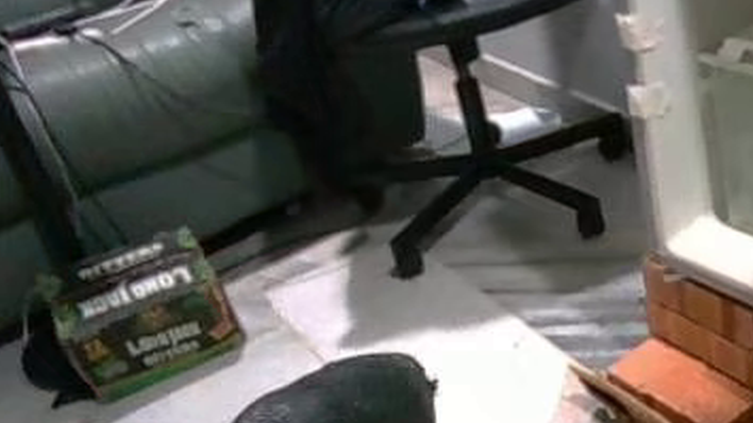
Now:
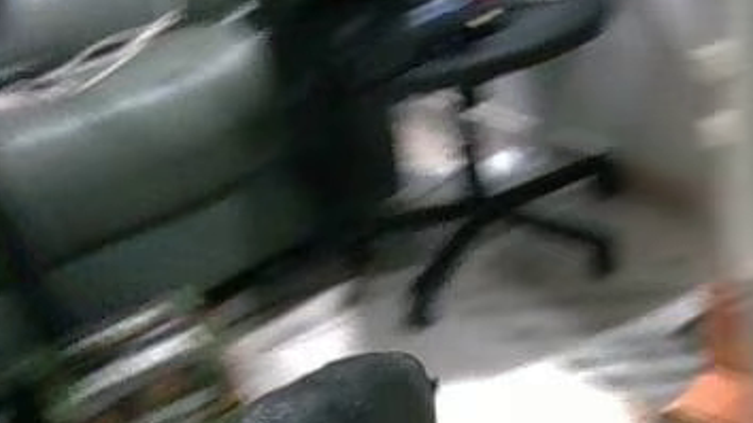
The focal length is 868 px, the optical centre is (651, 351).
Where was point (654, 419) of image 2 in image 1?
[593, 383]
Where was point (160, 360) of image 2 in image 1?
[158, 290]
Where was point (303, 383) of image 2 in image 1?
on the gripper
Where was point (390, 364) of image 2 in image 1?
on the gripper
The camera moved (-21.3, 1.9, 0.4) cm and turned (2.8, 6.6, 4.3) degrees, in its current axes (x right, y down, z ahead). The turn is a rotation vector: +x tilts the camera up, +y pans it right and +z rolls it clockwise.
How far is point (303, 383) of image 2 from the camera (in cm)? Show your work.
Same point in image 1: it moves with the camera, so can't triangulate
Depth by eye ≈ 8.3 cm
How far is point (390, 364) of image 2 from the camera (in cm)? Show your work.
Same point in image 1: it moves with the camera, so can't triangulate
Depth by eye ≈ 9.3 cm
